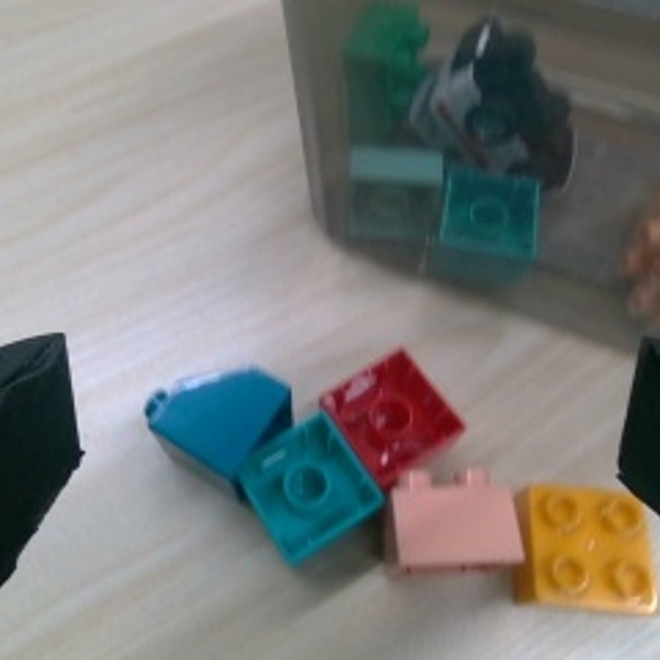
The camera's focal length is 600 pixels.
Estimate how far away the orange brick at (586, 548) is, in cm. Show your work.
True size ≈ 3.1 cm
Edges: (582, 606), (592, 491)
Size in the image = sqrt((592 - 582)^2 + (606 - 491)^2) = 115 px
Depth = focal length * true size / size in the image = 600 * 3.1 / 115 = 16.2 cm
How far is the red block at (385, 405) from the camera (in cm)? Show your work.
True size ≈ 3.2 cm
Edges: (360, 371), (423, 458)
Size in the image = sqrt((423 - 360)^2 + (458 - 371)^2) = 107 px
Depth = focal length * true size / size in the image = 600 * 3.2 / 107 = 17.9 cm
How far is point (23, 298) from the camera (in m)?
0.23
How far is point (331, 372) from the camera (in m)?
0.21
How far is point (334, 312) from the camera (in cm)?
21.9
